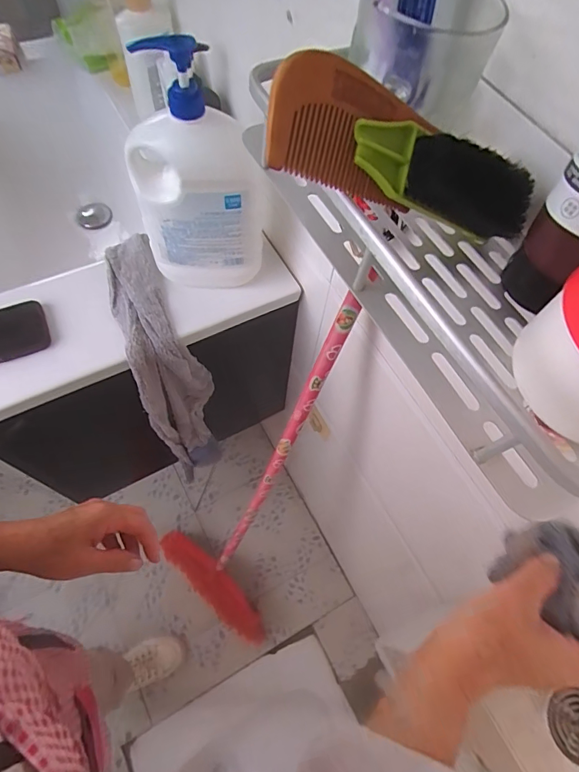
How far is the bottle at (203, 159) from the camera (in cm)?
51.7
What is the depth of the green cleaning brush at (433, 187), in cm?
23.7
